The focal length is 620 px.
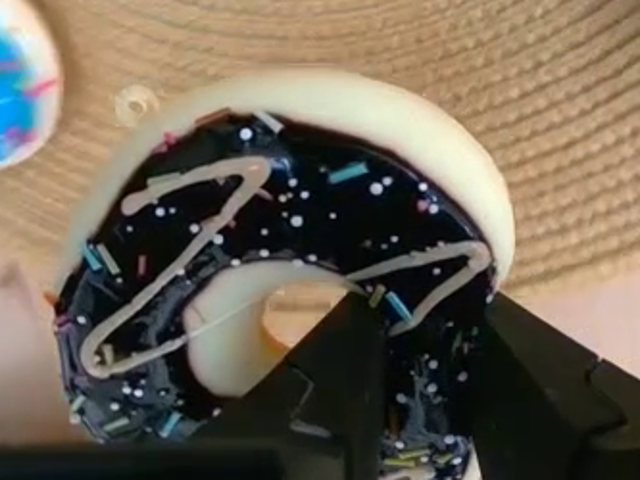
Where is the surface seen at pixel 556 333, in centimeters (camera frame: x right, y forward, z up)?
(3.2, 8.2, -1.2)

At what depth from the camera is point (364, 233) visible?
0.088 metres

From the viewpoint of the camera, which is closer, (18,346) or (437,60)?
(437,60)

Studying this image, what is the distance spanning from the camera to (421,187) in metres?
0.085

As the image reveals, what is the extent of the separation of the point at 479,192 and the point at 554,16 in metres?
0.065

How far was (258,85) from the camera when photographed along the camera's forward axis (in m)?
0.089

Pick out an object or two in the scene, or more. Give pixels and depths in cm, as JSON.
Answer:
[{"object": "woven mat", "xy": [396, 22], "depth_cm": 13.7}, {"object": "chocolate donut", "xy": [275, 258], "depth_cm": 9.2}]

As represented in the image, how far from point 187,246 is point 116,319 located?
0.055ft

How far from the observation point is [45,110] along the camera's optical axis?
0.491 feet

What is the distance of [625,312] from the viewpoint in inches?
6.32

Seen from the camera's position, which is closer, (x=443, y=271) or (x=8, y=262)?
(x=443, y=271)

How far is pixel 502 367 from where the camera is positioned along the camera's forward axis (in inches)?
3.14

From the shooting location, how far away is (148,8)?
0.146 m

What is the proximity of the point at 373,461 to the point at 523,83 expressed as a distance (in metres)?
0.095

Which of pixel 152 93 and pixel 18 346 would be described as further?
pixel 18 346

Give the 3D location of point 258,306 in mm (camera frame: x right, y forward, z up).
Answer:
(-9, 101, -10)

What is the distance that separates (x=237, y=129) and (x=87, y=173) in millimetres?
94

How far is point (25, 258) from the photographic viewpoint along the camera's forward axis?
0.604 ft
